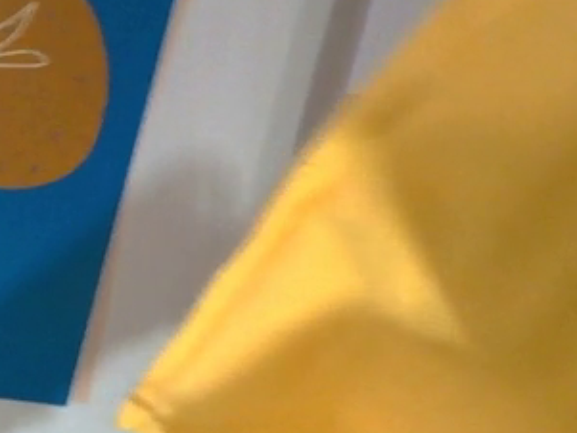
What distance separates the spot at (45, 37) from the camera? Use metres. The spot at (45, 37) sits about 0.543 metres away.
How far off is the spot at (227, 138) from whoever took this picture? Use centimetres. The depth is 63.4 centimetres.
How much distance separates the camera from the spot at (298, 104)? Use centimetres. Somewhere near 67.3 centimetres.
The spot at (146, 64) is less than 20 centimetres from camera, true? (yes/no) No
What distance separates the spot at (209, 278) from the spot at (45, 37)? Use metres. Around 0.222 metres, point to point.
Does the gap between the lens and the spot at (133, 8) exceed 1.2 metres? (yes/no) No
